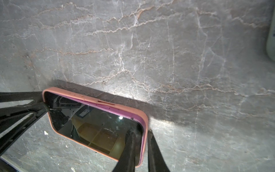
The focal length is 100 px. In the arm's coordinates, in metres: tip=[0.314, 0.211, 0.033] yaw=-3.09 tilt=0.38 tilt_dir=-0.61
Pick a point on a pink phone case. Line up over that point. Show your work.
Pink phone case: at (145, 119)
Going straight down, the gripper lands at: (143, 130)
Offset right in the picture: about 0.001 m
Offset up in the picture: about 0.010 m
Picture right, in the arm's axes = (cos(yaw), sin(yaw)) = (cos(-3.09), sin(-3.09)) = (-0.999, -0.052)
Picture up, in the arm's axes = (-sin(yaw), cos(yaw)) = (0.052, -0.999)
Move = offset right * picture right + offset up * picture up = 0.001 * (-0.999, -0.052) + 0.010 * (0.052, -0.999) = (0.000, -0.010) m
New position = tip + move = (0.314, 0.211) + (0.000, -0.010) = (0.314, 0.201) m
Length of the move = sqrt(0.000^2 + (-0.010)^2) = 0.010 m
Lined up before the move (within 0.02 m)? 0.010 < 0.02, so yes
